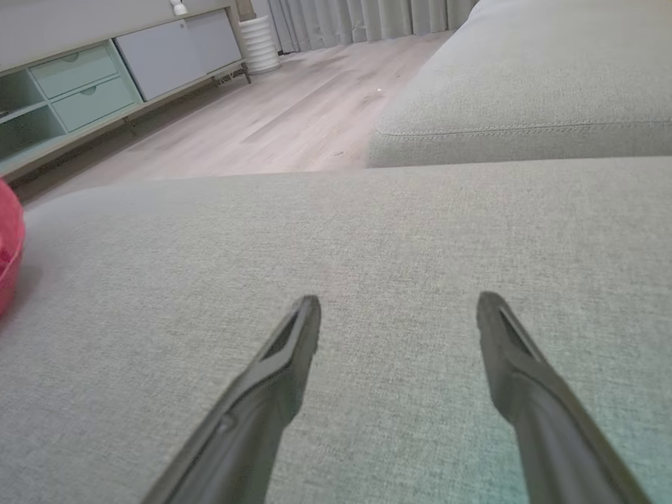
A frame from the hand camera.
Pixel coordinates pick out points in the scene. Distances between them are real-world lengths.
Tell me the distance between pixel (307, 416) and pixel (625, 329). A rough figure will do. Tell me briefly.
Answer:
5 inches or so.
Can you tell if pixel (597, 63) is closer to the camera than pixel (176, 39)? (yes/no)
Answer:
Yes.
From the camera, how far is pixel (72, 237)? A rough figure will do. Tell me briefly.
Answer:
Approximately 14 inches.
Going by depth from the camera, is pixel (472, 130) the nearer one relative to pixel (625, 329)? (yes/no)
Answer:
No.
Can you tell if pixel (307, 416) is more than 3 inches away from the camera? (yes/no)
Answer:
Yes.
